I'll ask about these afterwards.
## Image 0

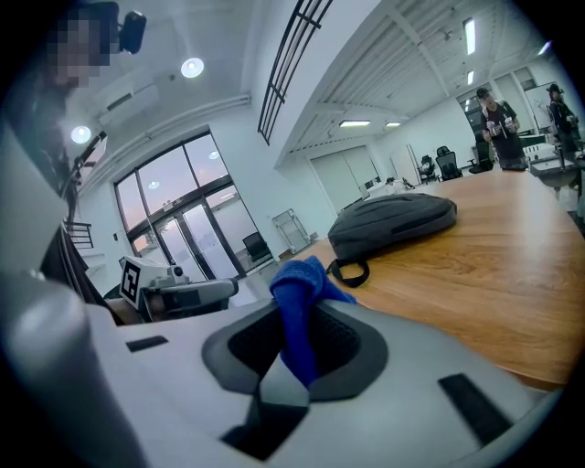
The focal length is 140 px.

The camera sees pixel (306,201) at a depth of 4.1 meters.
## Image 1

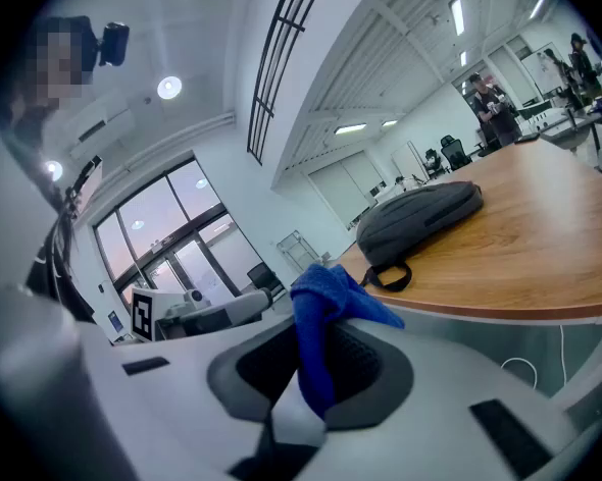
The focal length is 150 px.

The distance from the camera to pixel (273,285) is 3.4 meters.
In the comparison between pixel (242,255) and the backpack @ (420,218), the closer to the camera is the backpack @ (420,218).
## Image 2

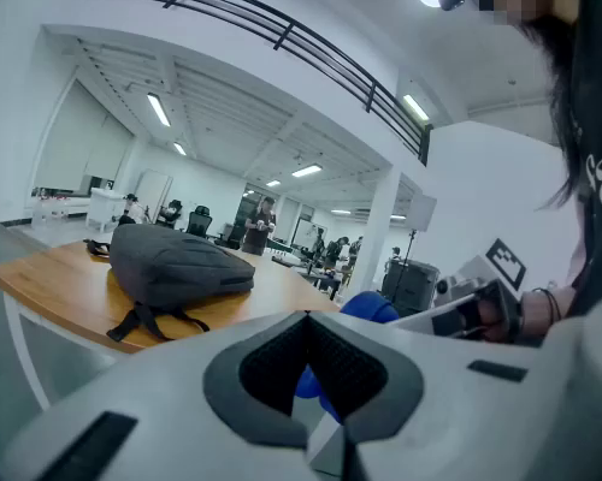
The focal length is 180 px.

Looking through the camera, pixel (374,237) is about 2.5 meters away.
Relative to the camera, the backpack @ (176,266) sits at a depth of 0.4 meters.
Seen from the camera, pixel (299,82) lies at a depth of 1.6 meters.
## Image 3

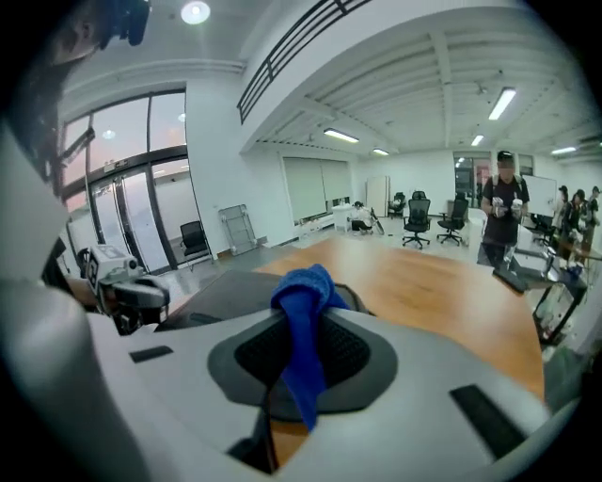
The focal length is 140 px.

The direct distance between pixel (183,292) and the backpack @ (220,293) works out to 2.6 meters.
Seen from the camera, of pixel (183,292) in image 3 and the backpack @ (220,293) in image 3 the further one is pixel (183,292) in image 3.
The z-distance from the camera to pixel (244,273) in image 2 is 0.6 meters.
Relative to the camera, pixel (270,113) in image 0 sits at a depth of 2.8 meters.
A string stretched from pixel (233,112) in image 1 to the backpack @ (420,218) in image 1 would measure 5.1 meters.
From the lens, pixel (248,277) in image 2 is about 0.6 meters away.
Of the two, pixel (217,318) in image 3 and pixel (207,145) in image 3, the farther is pixel (207,145) in image 3.
